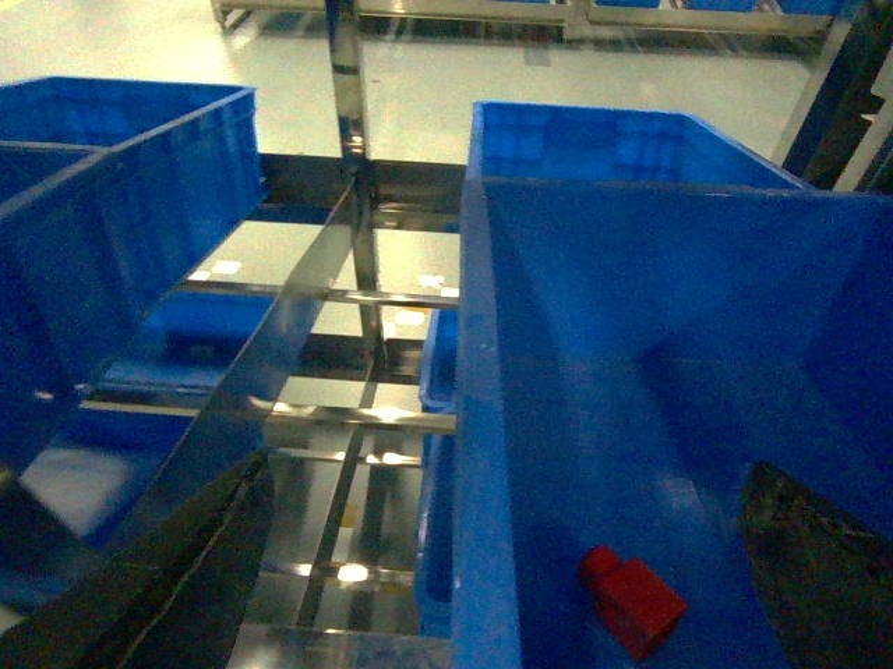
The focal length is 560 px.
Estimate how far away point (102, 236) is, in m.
0.478
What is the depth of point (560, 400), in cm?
48.4
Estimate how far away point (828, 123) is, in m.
0.766
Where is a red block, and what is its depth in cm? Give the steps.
Position in the image: (632, 598)
Edges: (600, 622), (651, 570)
Size in the image = √((651 − 600)² + (622 − 570)²) = 73 px
True size ≈ 4.2 cm
Distance = focal length × true size / size in the image = 560 × 4.2 / 73 = 32.2 cm
